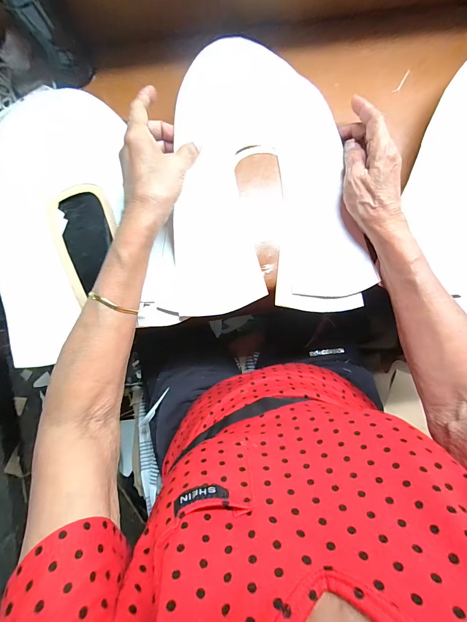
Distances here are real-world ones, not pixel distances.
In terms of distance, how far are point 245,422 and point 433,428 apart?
183 millimetres

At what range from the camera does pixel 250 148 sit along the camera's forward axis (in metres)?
0.357

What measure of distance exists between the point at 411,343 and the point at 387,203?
14.3 centimetres

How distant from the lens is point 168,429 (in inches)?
17.54

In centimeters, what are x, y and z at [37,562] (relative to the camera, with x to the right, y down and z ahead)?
(-11.3, 14.4, 17.4)

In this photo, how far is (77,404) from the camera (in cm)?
25.1

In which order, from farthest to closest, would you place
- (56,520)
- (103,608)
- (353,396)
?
1. (353,396)
2. (56,520)
3. (103,608)

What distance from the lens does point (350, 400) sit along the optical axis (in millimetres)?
385

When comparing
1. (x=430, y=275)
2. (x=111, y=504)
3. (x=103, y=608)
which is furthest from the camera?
(x=430, y=275)

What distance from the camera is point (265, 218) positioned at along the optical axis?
0.360 meters

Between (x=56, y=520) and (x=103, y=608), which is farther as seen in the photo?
(x=56, y=520)

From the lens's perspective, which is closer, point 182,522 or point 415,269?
point 182,522

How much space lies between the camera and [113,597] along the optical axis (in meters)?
0.174

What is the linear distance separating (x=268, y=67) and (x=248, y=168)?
112 mm

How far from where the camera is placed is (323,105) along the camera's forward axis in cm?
35.1

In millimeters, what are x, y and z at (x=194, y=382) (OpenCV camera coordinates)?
(-59, 108, 459)

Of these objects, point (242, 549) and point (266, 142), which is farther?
point (266, 142)

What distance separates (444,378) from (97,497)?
311 millimetres

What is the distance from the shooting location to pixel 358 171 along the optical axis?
1.024ft

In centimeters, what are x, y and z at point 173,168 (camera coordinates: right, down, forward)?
(-5.6, -13.2, 28.2)

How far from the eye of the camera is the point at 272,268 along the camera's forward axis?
356 millimetres

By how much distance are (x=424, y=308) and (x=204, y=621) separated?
295 mm

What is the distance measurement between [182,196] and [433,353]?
0.996 ft
